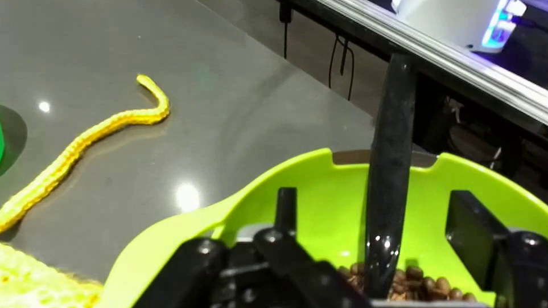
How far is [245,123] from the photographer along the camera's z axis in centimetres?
37.8

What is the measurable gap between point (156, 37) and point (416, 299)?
14.93 inches

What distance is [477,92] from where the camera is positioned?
53.1 cm

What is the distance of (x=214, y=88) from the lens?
41.2 centimetres

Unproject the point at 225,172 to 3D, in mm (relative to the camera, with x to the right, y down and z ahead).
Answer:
(-39, 15, 339)

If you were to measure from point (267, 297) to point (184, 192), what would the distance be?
0.219 meters

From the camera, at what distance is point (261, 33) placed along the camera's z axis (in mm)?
2254

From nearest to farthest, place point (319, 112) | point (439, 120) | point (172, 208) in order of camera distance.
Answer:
point (172, 208) → point (319, 112) → point (439, 120)

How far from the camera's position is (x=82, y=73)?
427 mm

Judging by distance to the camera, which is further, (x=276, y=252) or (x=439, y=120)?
(x=439, y=120)

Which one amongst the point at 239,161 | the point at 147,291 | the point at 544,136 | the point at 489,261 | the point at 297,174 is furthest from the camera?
the point at 544,136

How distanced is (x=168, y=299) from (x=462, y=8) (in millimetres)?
576

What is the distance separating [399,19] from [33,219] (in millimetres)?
512

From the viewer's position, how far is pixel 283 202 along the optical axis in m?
0.147

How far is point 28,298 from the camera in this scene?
0.697 feet

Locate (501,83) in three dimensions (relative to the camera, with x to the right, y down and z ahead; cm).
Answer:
(28.1, -8.7, 50.2)

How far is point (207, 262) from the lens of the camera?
10.7 centimetres

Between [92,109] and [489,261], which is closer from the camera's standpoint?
[489,261]

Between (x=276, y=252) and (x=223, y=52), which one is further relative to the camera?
(x=223, y=52)

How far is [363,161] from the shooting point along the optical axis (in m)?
0.242

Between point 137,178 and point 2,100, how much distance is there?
165 millimetres

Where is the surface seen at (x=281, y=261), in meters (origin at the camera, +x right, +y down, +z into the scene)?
(0.002, 0.028, 0.108)

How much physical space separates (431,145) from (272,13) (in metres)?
1.860
